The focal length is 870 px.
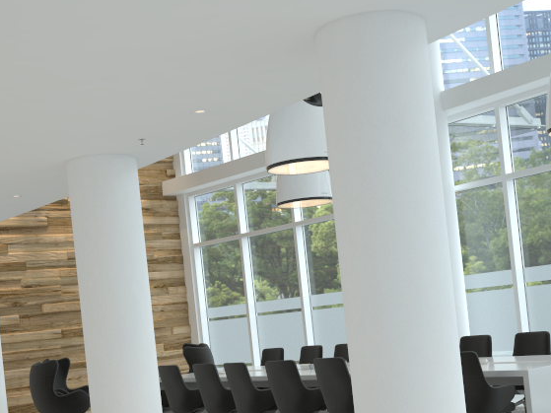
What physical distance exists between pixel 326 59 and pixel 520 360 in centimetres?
499

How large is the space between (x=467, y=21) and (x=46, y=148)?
155 inches

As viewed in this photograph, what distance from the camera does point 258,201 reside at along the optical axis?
17.5m

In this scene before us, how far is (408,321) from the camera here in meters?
4.84

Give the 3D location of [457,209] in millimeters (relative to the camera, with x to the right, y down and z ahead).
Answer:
(2883, 51, 13836)

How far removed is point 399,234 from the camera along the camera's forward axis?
4.90m

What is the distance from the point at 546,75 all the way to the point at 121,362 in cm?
721

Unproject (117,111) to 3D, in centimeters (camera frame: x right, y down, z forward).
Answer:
(-118, -70, 671)

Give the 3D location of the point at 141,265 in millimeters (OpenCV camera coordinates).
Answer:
(-1253, 556, 8198)

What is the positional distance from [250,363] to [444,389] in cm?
1309

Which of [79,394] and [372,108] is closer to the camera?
[372,108]

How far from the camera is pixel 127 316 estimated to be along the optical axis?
7.99 metres

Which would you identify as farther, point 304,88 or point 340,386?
point 340,386

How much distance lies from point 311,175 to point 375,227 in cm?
786

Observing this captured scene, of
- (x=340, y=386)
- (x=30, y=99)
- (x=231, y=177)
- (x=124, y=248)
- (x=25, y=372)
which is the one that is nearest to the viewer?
(x=30, y=99)

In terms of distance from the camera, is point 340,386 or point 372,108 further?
point 340,386

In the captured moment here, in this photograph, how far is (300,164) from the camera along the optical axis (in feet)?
31.7

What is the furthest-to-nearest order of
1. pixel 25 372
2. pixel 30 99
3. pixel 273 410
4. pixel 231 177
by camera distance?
1. pixel 231 177
2. pixel 25 372
3. pixel 273 410
4. pixel 30 99

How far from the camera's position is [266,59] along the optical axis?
577cm

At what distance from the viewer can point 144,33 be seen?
16.6 feet

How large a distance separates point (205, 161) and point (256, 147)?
1609mm

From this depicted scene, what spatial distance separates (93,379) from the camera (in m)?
7.98

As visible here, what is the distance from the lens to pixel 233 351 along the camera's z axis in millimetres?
18056
